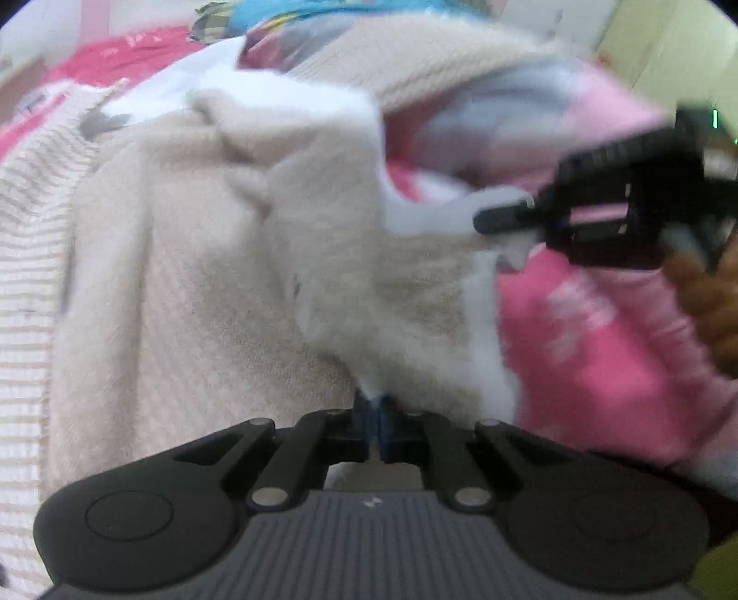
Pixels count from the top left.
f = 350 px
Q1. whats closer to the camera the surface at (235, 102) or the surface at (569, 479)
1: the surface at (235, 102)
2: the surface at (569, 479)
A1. 2: the surface at (569, 479)

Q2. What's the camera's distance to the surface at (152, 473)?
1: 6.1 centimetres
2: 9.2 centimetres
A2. 1: 6.1 centimetres

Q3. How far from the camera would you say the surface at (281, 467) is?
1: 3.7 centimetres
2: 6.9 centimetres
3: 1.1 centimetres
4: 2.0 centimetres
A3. 2: 6.9 centimetres

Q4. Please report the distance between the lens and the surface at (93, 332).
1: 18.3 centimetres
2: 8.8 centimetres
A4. 1: 18.3 centimetres

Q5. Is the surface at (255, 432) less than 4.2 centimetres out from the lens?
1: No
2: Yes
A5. 1: No

